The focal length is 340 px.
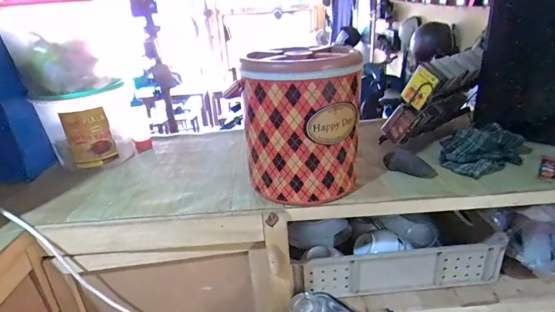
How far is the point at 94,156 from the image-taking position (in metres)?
1.01

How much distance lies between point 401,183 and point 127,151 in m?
0.85

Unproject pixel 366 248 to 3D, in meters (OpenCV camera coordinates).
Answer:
(0.254, 0.262, 0.977)

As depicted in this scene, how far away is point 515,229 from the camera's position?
3.454 ft

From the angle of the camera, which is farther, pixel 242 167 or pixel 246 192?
pixel 242 167

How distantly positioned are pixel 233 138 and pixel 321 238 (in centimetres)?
44.5

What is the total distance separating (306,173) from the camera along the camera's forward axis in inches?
28.89

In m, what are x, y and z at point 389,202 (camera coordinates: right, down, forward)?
(0.262, 0.109, 0.800)

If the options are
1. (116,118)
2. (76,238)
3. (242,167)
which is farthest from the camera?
(116,118)

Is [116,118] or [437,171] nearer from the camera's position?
[437,171]

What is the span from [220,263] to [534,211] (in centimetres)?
90.9

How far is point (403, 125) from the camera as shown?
1.00 metres

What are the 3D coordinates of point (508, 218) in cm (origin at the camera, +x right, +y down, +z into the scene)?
(69.8, 19.0, 103.8)

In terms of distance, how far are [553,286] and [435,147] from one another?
19.08 inches

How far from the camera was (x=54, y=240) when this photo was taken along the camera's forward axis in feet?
2.50

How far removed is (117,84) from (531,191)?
3.805 ft

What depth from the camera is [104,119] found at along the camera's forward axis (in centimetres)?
98.5

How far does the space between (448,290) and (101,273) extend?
0.90 m

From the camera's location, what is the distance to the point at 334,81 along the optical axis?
0.67 m

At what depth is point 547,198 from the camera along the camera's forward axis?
0.79m

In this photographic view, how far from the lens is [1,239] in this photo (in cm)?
71.9

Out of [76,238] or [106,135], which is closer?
[76,238]

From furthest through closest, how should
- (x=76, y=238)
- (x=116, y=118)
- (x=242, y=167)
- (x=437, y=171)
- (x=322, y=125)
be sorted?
(x=116, y=118) → (x=242, y=167) → (x=437, y=171) → (x=76, y=238) → (x=322, y=125)
